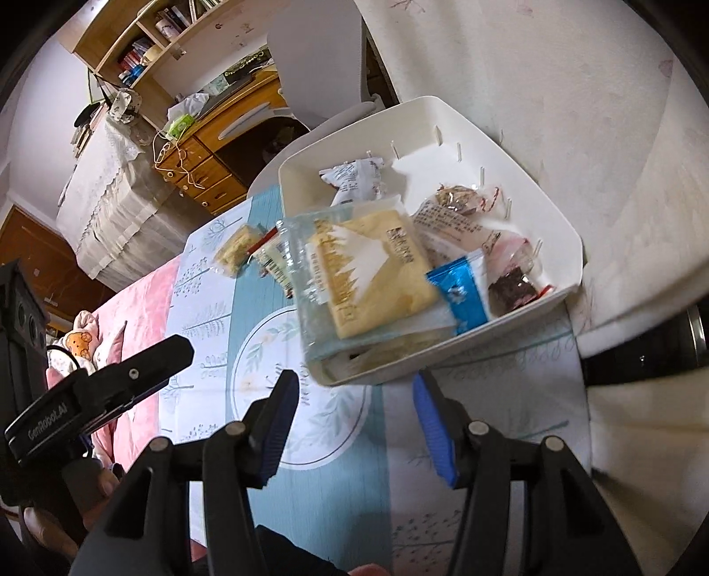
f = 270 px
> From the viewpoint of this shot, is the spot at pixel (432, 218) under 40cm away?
yes
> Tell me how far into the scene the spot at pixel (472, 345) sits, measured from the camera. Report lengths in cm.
Roughly 22.7cm from the viewpoint.
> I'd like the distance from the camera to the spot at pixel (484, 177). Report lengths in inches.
Depth: 11.2in.
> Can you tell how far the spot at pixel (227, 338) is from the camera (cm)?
The depth is 38.0cm.
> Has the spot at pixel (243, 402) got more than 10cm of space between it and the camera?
yes
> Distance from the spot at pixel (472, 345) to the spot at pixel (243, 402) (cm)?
About 28.9cm, straight-line.
